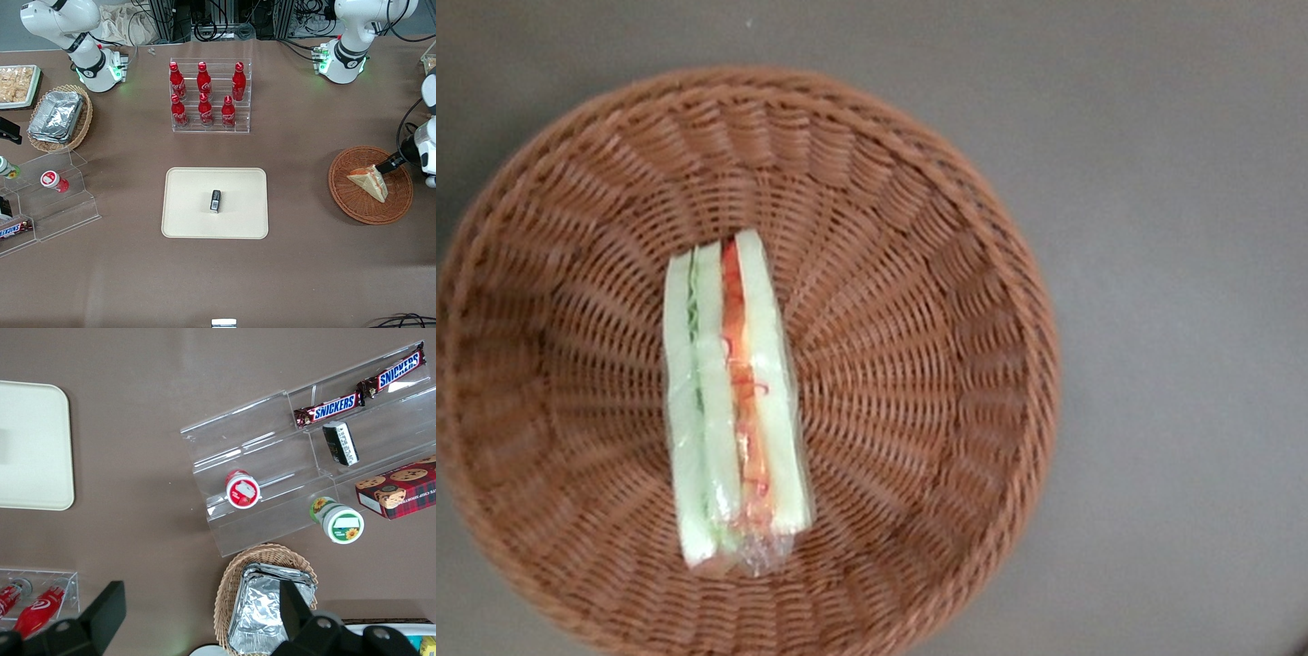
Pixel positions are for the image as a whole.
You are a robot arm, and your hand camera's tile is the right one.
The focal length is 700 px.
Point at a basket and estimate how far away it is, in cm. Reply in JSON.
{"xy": [945, 318], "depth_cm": 36.4}
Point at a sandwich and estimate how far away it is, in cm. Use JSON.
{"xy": [733, 404], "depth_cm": 28.3}
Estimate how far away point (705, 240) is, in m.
0.34
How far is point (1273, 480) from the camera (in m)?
0.39
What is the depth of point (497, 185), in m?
0.30
